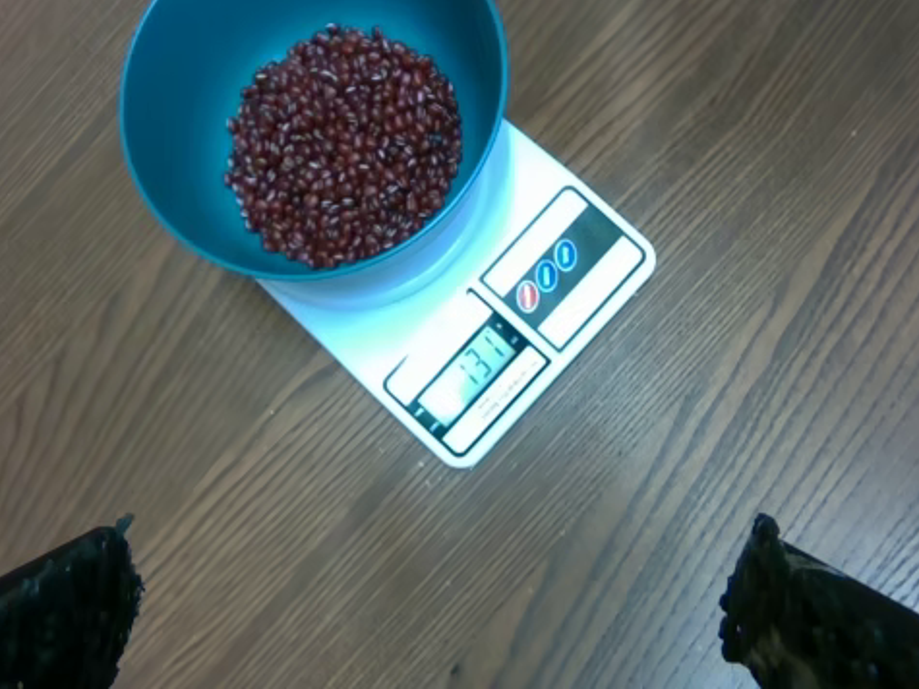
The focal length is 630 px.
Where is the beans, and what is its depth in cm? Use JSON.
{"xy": [343, 136], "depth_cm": 30.6}
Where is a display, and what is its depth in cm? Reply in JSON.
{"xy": [469, 360], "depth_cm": 32.1}
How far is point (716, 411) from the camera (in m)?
0.318
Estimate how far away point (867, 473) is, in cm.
30.4
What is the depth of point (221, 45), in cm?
30.8
